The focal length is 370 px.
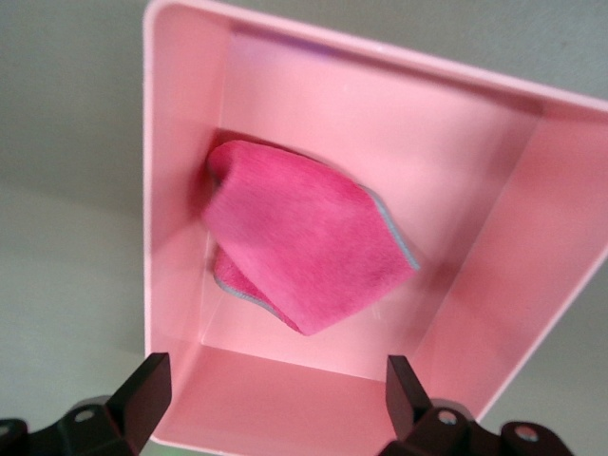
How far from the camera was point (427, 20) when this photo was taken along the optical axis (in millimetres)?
231

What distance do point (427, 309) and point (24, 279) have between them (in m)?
0.391

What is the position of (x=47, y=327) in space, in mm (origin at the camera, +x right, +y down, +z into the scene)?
(-274, 104, 386)

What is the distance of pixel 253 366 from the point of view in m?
0.374

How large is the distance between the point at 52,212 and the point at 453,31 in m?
0.344

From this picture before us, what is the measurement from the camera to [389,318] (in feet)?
1.158

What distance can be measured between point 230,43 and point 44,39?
5.07 inches

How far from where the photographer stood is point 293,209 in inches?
10.59

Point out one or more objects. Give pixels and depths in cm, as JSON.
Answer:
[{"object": "cloth", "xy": [304, 242], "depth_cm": 28.0}]

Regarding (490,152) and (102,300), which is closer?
(490,152)

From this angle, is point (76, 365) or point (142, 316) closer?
point (142, 316)

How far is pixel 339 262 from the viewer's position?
288mm

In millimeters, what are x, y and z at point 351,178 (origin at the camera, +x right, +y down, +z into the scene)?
(35, -40, 286)

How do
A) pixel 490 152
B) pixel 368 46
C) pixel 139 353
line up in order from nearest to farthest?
pixel 368 46 → pixel 490 152 → pixel 139 353

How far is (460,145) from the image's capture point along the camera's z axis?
0.883 ft

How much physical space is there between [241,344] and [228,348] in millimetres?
16

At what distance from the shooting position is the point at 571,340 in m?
0.355

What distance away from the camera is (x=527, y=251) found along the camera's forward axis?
0.244 m
